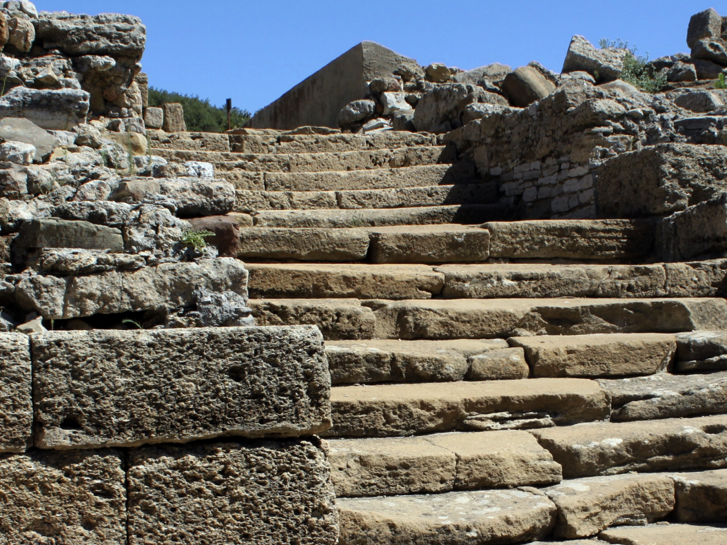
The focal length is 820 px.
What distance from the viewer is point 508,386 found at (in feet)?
13.4

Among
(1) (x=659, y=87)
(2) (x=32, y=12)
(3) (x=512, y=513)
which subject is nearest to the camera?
(3) (x=512, y=513)

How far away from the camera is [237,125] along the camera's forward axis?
2365 cm

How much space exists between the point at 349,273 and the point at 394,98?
5.63 m

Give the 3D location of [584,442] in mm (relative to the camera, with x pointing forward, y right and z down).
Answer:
(3663, 992, 766)

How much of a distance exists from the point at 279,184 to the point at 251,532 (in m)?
5.15

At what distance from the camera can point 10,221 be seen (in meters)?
3.76

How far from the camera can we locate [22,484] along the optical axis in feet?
7.82

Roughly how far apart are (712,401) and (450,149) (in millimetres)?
4596

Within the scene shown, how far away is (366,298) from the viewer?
509 centimetres

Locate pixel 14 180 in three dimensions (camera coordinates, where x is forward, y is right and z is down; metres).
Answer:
(3.96, -1.65, -0.43)

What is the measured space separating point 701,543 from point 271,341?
2.00 meters

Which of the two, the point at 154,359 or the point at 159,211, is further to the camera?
the point at 159,211

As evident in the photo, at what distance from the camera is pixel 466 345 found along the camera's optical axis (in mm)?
4460

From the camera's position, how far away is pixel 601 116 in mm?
6657

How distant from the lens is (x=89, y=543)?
2.40 m

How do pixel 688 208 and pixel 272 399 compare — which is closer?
pixel 272 399

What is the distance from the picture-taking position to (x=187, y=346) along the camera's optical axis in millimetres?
2425

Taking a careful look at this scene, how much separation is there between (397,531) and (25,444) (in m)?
1.40

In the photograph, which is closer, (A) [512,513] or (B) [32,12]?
(A) [512,513]

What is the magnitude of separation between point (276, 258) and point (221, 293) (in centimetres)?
175

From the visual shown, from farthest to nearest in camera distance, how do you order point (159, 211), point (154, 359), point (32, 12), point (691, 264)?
point (32, 12), point (691, 264), point (159, 211), point (154, 359)

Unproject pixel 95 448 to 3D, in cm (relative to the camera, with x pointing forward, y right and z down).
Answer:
(241, -77, 51)
